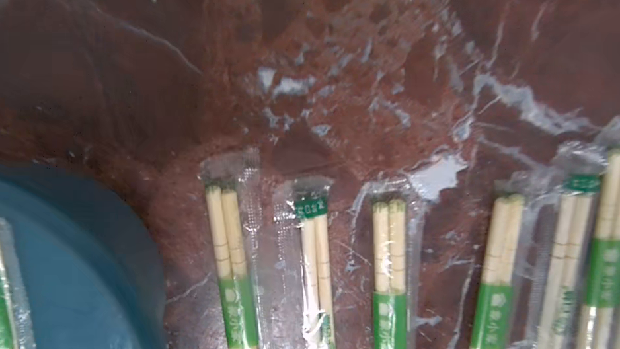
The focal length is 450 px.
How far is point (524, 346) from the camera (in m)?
0.186
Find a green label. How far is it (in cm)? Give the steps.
Location: (608, 262)
Edge pixels: (603, 306), (611, 239)
Size in pixels = √((611 - 603)² + (306 - 239)²) = 67 px
True size ≈ 2.6 cm
Depth = focal length · true size / size in pixels = 450 · 2.6 / 67 = 17.5 cm
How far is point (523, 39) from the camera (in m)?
0.155
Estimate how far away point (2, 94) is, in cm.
14.5
